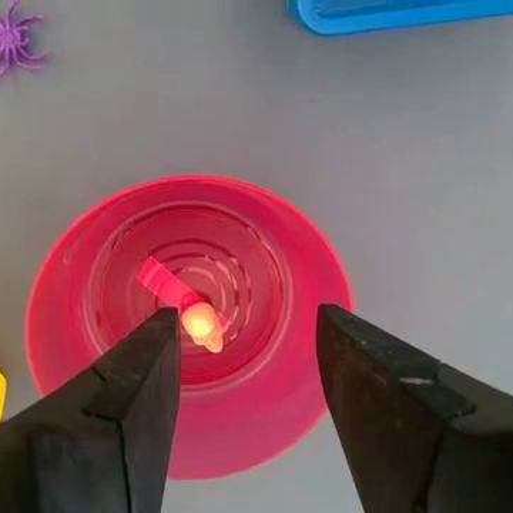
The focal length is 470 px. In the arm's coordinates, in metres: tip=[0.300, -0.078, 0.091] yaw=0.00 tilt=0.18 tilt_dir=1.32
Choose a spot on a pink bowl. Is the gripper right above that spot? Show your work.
Pink bowl: pixel (227, 235)
Where the gripper would land: (217, 256)
Gap right in the picture ≈ 0.004 m
Gap up in the picture ≈ 0.009 m
Picture right, in the arm's axes = (cos(yaw), sin(yaw)) = (cos(0.00), sin(0.00)) = (1.000, 0.000)
Picture up, in the arm's axes = (-sin(yaw), cos(yaw)) = (0.000, 1.000)
Move = gap right * picture right + gap up * picture up = 0.004 * (1.000, 0.000) + 0.009 * (0.000, 1.000) = (0.004, 0.009) m
Target = tip + move = (0.300, -0.078) + (0.004, 0.009) = (0.304, -0.069) m
Length of the move = sqrt(0.004^2 + 0.009^2) = 0.010 m
Lined up (within 0.02 m)? 0.010 < 0.02, so yes
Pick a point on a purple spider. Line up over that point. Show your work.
Purple spider: pixel (6, 40)
Where the gripper would land: (217, 256)
Gap right in the picture ≈ -0.082 m
Gap up in the picture ≈ 0.086 m
Picture right, in the arm's axes = (cos(yaw), sin(yaw)) = (cos(0.00), sin(0.00)) = (1.000, 0.000)
Picture up, in the arm's axes = (-sin(yaw), cos(yaw)) = (0.000, 1.000)
Move = gap right * picture right + gap up * picture up = -0.082 * (1.000, 0.000) + 0.086 * (0.000, 1.000) = (-0.082, 0.086) m
Target = tip + move = (0.300, -0.078) + (-0.082, 0.086) = (0.218, 0.008) m
Length of the move = sqrt((-0.082)^2 + 0.086^2) = 0.119 m
Lined up already (within 0.02 m)? 0.119 >= 0.02, so no
